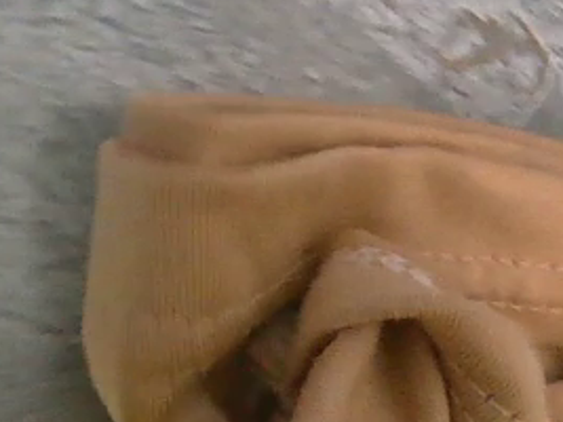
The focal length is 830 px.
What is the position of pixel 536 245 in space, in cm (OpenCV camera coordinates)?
(3.2, 0.4, 10.4)

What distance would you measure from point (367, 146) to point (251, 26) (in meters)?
0.02

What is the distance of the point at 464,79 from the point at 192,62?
4.1 cm

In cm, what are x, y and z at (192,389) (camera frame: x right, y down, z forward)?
(-0.9, 1.8, 8.3)

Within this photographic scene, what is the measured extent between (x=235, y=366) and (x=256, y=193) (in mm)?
18

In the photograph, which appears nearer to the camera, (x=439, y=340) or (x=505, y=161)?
(x=439, y=340)

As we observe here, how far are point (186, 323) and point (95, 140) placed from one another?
0.87 inches

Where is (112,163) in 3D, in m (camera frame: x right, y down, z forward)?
(-0.017, -0.005, 0.085)

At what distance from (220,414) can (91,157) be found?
1.18 inches

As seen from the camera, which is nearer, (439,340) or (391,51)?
(439,340)

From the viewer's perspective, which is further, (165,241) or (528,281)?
(528,281)

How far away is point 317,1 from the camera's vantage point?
10.1 cm

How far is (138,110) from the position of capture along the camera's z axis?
0.09 meters

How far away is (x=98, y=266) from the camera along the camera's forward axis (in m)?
0.08

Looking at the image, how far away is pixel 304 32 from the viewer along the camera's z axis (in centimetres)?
10.1

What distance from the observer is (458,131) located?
4.14 inches

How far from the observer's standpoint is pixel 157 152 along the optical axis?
0.09m

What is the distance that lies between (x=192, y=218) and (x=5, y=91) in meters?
0.02

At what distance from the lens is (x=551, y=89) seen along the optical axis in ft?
0.40

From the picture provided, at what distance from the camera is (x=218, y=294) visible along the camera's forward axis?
0.08 meters

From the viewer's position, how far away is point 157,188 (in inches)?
3.20
